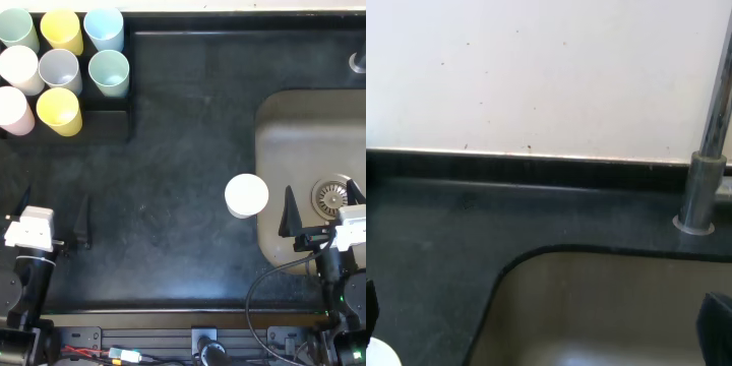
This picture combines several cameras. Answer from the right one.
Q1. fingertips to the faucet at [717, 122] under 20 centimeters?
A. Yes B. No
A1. B.

